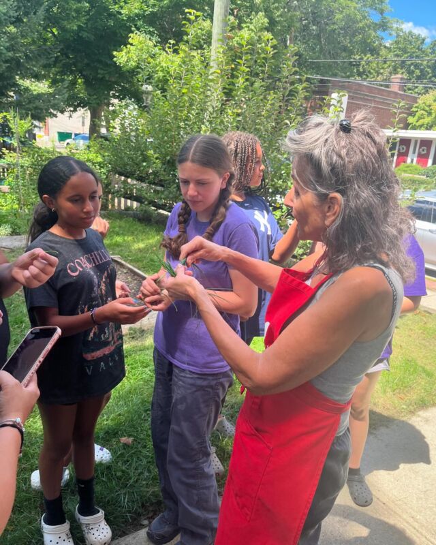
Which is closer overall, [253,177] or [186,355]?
[186,355]

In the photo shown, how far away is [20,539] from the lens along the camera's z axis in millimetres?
2250

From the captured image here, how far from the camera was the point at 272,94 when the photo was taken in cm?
639

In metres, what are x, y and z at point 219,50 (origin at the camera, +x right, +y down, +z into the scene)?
(0.03, -3.46, 6.59)

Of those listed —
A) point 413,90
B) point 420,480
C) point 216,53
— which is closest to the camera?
point 420,480

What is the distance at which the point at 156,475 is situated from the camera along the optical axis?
9.14 ft

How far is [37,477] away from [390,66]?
56.0 meters

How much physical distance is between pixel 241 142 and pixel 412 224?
1932 millimetres

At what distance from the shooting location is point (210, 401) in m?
2.10

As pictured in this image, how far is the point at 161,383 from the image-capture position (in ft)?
7.51

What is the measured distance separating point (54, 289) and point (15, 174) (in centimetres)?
879

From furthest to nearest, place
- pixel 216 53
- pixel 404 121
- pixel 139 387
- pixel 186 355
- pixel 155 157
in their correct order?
pixel 404 121 > pixel 155 157 > pixel 216 53 > pixel 139 387 > pixel 186 355

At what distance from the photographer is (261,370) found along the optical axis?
1395 millimetres

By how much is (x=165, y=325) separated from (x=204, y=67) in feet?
21.0

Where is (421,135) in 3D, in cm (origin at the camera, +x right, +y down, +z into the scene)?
(1635, -1104, 3391)

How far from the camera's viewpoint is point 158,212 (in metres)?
9.98

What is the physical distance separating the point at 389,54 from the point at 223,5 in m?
48.5

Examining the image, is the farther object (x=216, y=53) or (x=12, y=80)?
(x=12, y=80)

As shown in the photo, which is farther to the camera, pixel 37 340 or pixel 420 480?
pixel 420 480

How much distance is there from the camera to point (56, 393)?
2021 millimetres

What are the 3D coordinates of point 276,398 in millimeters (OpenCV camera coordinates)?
(212, 454, 1517)

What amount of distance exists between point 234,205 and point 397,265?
1.04 m

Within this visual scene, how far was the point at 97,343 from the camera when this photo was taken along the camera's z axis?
7.08 ft
